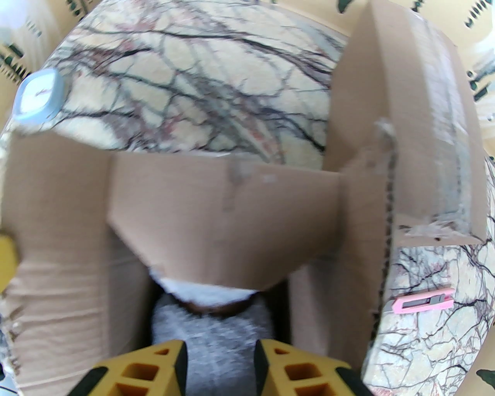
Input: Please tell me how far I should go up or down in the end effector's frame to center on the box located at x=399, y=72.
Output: up by 10.7 cm
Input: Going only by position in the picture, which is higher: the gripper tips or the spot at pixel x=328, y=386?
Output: the gripper tips
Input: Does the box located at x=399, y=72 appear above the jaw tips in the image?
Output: yep
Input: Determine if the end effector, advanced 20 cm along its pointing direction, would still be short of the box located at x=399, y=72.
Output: nope
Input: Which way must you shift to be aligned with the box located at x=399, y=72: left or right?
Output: right
